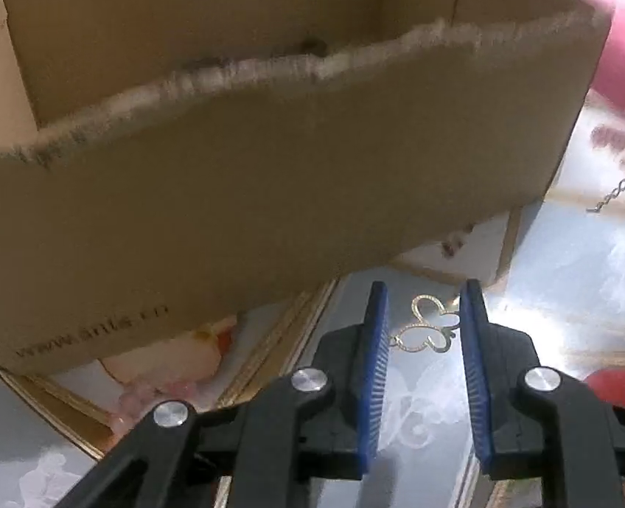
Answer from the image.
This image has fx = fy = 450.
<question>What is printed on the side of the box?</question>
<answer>A web address</answer>
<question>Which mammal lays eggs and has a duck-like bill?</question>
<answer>The platypus</answer>
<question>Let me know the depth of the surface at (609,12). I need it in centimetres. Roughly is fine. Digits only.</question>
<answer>14</answer>
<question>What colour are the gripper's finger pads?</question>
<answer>The gripper's finger pads are blue.</answer>
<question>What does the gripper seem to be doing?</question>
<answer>Reaching down near a cardboard box</answer>
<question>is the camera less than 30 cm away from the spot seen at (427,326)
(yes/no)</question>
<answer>Yes.</answer>
